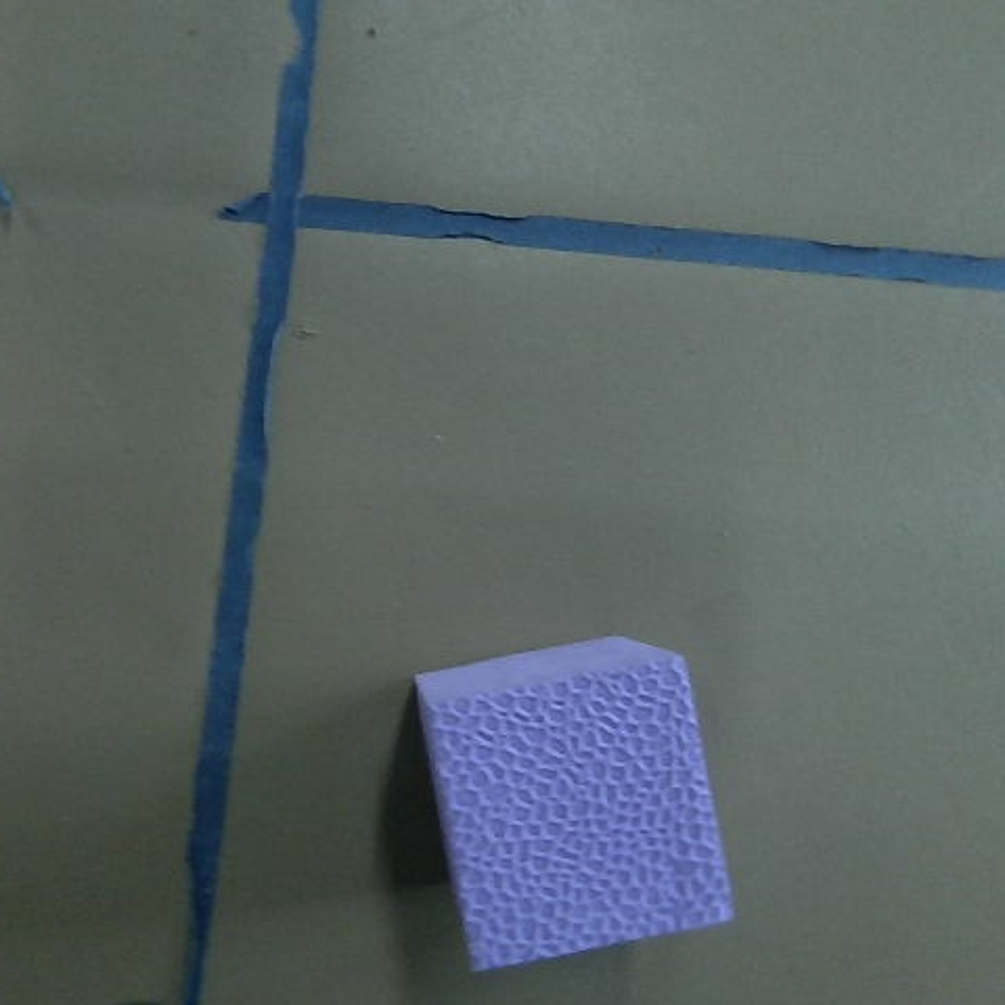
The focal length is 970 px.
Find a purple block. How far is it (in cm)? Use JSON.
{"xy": [566, 752], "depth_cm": 21.9}
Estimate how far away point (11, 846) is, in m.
0.277
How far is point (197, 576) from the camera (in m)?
0.283
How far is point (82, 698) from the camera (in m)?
0.281
